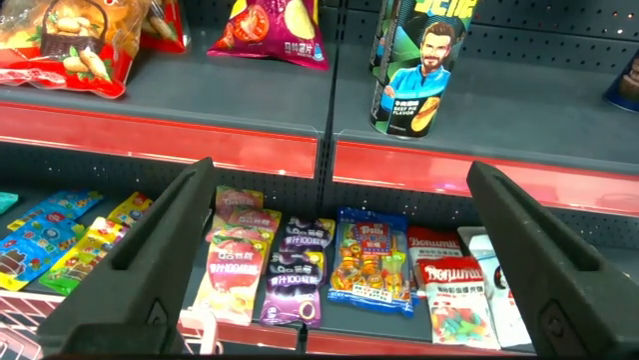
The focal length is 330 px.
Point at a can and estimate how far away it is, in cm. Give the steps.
Location: (426, 31)
Edge pixels: (383, 56), (451, 71)
Apparent size = √((451 − 383)² + (71 − 56)²) = 70 px
True size ≈ 6.1 cm
Distance from the camera = focal length × true size ÷ apparent size = 330 × 6.1 ÷ 70 = 28.8 cm
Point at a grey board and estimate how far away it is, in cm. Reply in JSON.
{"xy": [265, 95], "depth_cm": 36.9}
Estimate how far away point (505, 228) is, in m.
0.10
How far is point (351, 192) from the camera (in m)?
0.74
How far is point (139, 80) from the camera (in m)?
0.37
